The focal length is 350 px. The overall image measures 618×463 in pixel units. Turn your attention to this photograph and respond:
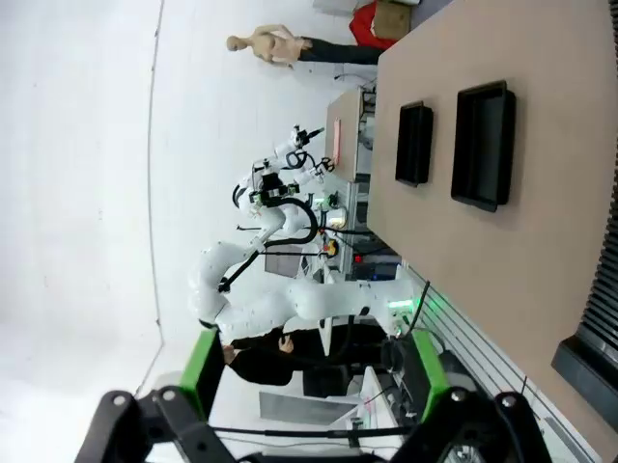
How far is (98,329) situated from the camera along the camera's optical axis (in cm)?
365.1

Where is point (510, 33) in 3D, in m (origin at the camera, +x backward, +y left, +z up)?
(-0.388, -0.302, 0.311)

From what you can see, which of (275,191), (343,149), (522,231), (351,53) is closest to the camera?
(522,231)

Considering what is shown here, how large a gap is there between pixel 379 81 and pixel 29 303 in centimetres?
475.6

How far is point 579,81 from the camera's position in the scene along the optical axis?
0.909 feet

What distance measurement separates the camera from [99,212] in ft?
10.924

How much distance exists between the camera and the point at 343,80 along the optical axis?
3440mm

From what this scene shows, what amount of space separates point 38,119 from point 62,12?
4.366ft

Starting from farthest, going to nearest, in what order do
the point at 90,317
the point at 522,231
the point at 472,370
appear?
the point at 90,317 → the point at 472,370 → the point at 522,231

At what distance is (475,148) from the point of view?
1.706 feet

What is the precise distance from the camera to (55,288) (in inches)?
135.20

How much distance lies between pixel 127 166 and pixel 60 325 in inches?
90.86

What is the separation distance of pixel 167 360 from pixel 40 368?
1699 millimetres

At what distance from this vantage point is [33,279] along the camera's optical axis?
334.6 centimetres

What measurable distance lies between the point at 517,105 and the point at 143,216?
368.9 cm

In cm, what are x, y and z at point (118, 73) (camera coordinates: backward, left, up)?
(-296.7, 202.2, 176.3)

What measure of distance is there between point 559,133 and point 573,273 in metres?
0.169

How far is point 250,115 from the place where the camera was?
3393mm

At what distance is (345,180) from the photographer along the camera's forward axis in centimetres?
225.6

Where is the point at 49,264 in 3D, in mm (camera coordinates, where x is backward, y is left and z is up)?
(-3353, 3153, -301)

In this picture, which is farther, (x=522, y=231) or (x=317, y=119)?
(x=317, y=119)

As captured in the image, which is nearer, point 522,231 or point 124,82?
point 522,231

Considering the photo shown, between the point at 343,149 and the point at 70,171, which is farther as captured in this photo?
the point at 70,171
